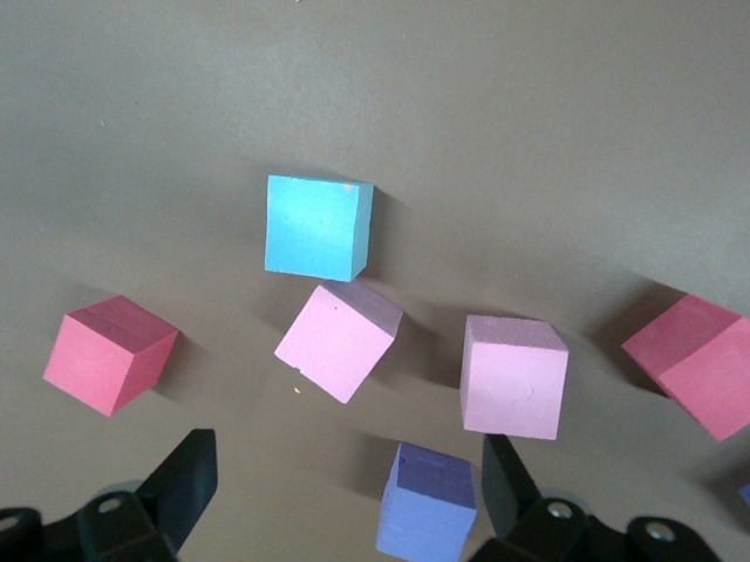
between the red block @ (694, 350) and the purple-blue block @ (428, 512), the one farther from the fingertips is the red block.
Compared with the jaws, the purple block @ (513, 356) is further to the right in the image.
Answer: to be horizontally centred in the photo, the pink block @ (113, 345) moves right.
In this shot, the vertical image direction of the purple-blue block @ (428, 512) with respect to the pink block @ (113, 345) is down.
